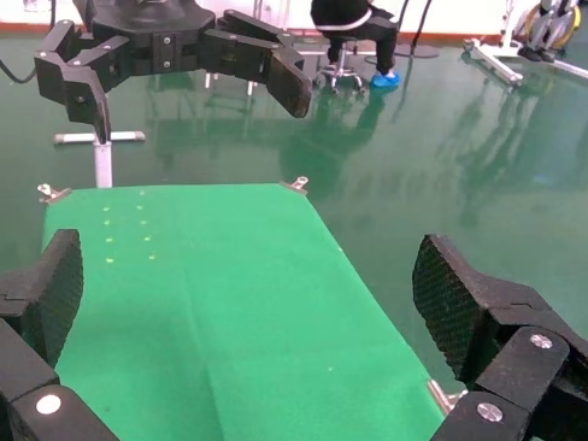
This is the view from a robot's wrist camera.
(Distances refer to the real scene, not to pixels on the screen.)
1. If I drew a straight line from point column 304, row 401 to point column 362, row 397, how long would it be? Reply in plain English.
83 mm
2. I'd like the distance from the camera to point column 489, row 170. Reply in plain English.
Roughly 2791 mm.
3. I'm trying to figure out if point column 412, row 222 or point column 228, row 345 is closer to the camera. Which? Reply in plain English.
The closer one is point column 228, row 345.
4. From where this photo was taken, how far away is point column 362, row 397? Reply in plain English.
That's 767 mm.
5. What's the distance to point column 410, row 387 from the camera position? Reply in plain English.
790 mm, roughly.
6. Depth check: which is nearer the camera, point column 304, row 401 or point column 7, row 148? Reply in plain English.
Point column 304, row 401 is closer.
